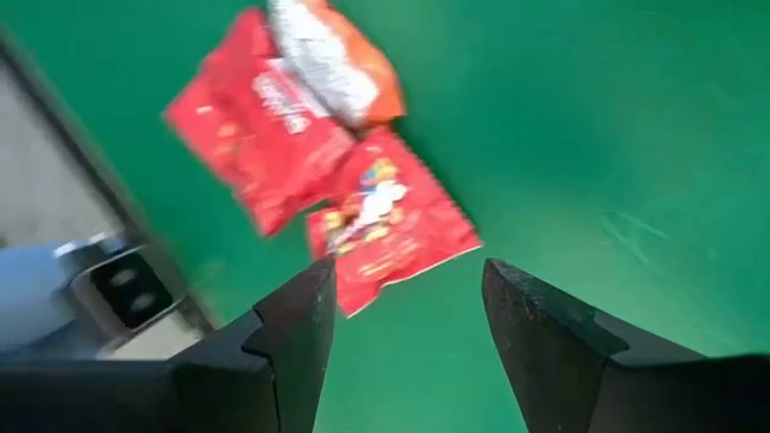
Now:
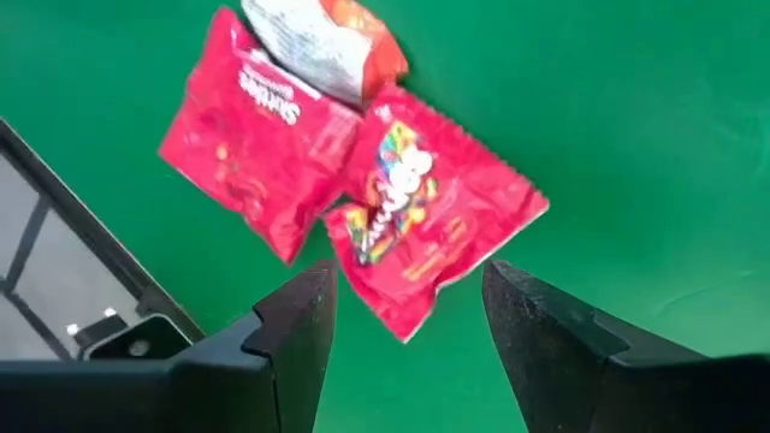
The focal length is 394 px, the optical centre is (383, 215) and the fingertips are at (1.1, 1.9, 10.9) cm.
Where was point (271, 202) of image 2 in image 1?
[263, 187]
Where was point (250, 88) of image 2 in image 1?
[265, 91]
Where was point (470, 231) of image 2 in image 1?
[419, 249]
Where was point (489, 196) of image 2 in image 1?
[440, 228]
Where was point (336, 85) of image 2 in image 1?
[341, 110]
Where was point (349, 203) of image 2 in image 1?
[329, 208]
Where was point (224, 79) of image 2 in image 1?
[240, 74]
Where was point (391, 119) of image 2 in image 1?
[379, 155]
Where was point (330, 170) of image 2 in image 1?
[319, 177]
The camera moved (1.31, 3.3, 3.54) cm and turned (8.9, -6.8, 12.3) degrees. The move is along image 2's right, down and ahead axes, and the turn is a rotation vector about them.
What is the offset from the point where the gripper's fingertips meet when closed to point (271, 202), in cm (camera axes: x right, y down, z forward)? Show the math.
Match in image 1: (263, 187)
Lens distortion: small
Without the rotation = (263, 187) rotated by (-8.9, 6.8, -12.3) degrees = (315, 269)
Disparity in y = 269 - 202 = 67 px
Pixels from centre = 269 - 215 = 54 px
Depth = (focal length * move down - pixels from centre * move ahead) / disparity = (394 * 3.3 - 54 * 3.54) / 67 = (1300.2 - 191.16) / 67 = 1109.04 / 67 = 16.6 cm
Right of the camera = (x - centre x) * depth / focal length = (271 - 383) * 16.6 / 394 = -4.7 cm
Down from the camera = (y - centre y) * depth / focal length = (202 - 215) * 16.6 / 394 = -0.5 cm
Offset = (right, down, depth) - fingertips = (-4.7, -0.5, 16.6) - (1.1, 1.9, 10.9) = (-5.8, -2.4, 5.7) cm
Is that point where the fingertips would close? no
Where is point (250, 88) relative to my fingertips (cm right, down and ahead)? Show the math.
Match in image 1: (265, 91)
Lens distortion: small
Without the rotation = (265, 91) rotated by (-8.9, 6.8, -12.3) degrees = (301, 179)
Disparity in y = 179 - 88 = 91 px
Pixels from centre = 179 - 215 = -36 px
Depth = (focal length * move down - pixels from centre * move ahead) / disparity = (394 * 3.3 - (-36) * 3.54) / 91 = (1300.2 - (-127.44)) / 91 = 1427.64 / 91 = 15.7 cm
Right of the camera = (x - centre x) * depth / focal length = (250 - 383) * 15.7 / 394 = -5.3 cm
Down from the camera = (y - centre y) * depth / focal length = (88 - 215) * 15.7 / 394 = -5.1 cm
Offset = (right, down, depth) - fingertips = (-5.3, -5.1, 15.7) - (1.1, 1.9, 10.9) = (-6.4, -7.0, 4.8) cm
Is that point where the fingertips would close? no
